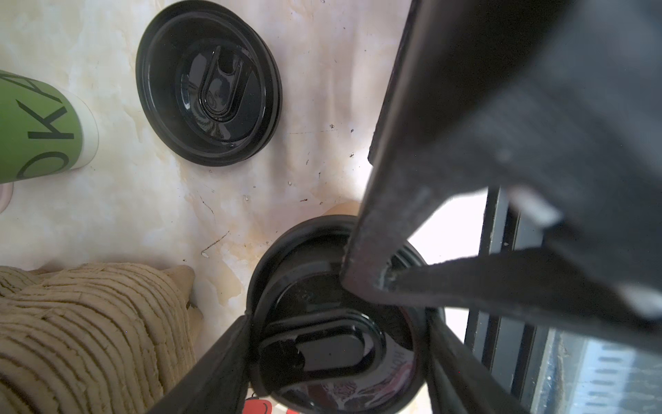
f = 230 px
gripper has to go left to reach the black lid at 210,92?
Yes
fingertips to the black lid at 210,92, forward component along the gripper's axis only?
Approx. 115 mm.
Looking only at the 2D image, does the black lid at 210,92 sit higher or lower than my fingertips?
Higher.
